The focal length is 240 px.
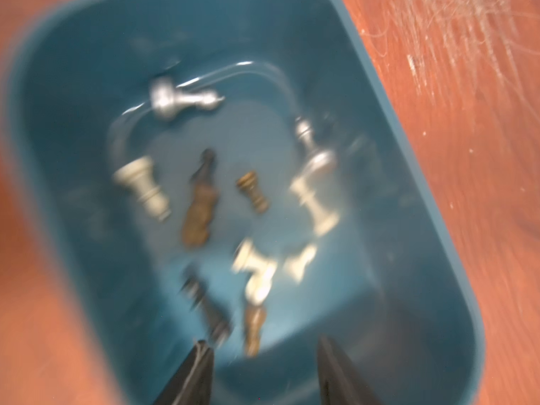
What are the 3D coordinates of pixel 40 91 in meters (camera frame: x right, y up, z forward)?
(-0.105, 0.048, 0.110)

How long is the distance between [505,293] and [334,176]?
16.8cm

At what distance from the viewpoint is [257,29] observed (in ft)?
0.56

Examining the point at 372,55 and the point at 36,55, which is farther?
the point at 372,55

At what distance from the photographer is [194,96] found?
0.17 metres

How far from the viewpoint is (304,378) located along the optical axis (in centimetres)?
16.9

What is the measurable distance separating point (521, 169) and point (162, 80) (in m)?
0.29

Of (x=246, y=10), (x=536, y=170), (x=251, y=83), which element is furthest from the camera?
(x=536, y=170)

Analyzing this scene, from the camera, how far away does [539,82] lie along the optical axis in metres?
0.21

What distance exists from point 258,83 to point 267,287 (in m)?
0.14

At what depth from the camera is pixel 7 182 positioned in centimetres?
16.9

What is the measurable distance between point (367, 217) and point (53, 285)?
0.756ft

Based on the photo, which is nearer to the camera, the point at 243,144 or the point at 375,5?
the point at 243,144

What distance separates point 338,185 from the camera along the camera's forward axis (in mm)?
183

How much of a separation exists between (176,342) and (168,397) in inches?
4.28

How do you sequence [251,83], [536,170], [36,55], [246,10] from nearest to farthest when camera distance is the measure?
[36,55]
[246,10]
[251,83]
[536,170]

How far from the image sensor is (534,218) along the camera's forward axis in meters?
0.20

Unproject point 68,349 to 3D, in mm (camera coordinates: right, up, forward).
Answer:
(-142, -97, 165)

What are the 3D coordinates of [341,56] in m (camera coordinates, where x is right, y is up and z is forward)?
(0.040, 0.076, 0.134)

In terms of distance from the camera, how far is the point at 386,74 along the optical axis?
0.648 ft

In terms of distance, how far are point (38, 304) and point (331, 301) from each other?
209mm

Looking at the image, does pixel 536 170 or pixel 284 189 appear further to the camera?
pixel 536 170

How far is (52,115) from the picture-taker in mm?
117
